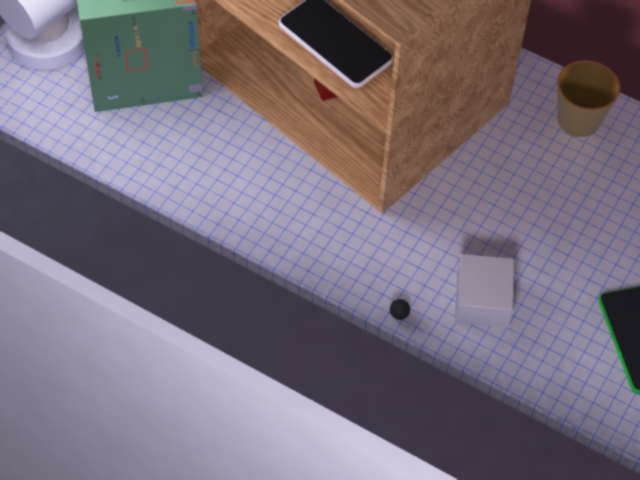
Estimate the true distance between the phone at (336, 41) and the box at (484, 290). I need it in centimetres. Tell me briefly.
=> A string stretched from the phone at (336, 41) to the box at (484, 290) would measure 39 centimetres.
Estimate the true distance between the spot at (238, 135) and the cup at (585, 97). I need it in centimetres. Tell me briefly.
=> A string stretched from the spot at (238, 135) to the cup at (585, 97) would measure 51 centimetres.
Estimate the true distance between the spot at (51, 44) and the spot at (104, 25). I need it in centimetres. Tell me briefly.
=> A string stretched from the spot at (51, 44) to the spot at (104, 25) would measure 20 centimetres.
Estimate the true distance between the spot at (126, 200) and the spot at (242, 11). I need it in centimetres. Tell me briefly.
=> A string stretched from the spot at (126, 200) to the spot at (242, 11) would measure 32 centimetres.
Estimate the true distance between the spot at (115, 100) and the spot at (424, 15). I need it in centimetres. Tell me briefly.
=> A string stretched from the spot at (115, 100) to the spot at (424, 15) would measure 56 centimetres.
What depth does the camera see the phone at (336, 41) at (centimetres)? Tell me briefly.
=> The z-distance from the camera to the phone at (336, 41) is 205 centimetres.
